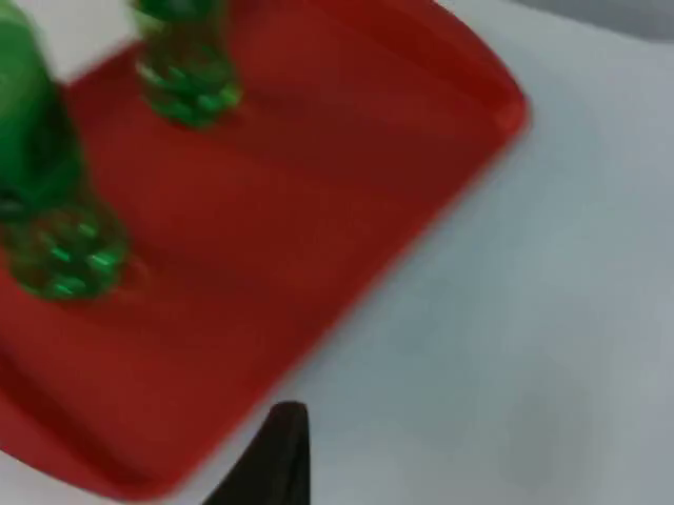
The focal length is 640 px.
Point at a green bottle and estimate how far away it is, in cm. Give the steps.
Location: (185, 68)
Opposite edges: (138, 67), (227, 56)
Span in the image = √((227 - 138)² + (67 - 56)²) = 90 px
Real span ≈ 5.6 cm
Distance = focal length · real span / span in the image = 640 · 5.6 / 90 = 39.8 cm
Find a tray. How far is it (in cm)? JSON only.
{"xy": [265, 218], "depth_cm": 40.4}
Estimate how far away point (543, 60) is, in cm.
48.6
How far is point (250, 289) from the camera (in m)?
0.378
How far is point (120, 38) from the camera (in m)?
0.488
